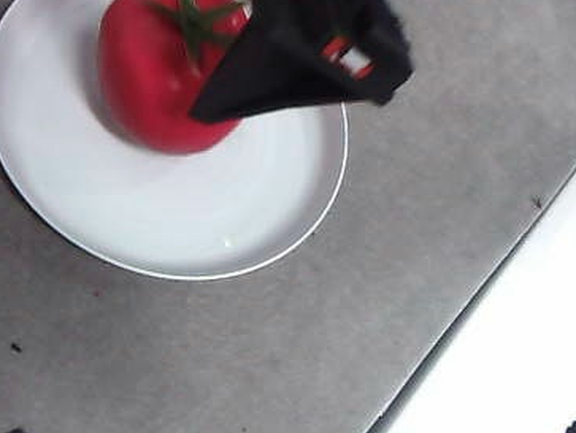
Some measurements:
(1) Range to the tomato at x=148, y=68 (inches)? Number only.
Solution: 12.9
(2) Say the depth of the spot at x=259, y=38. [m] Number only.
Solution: 0.269
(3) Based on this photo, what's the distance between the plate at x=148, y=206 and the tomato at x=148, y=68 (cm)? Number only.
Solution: 7.2
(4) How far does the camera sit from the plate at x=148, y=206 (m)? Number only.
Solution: 0.367
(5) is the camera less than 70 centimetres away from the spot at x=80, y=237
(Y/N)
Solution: Y
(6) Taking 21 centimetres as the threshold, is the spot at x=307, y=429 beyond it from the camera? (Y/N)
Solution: Y
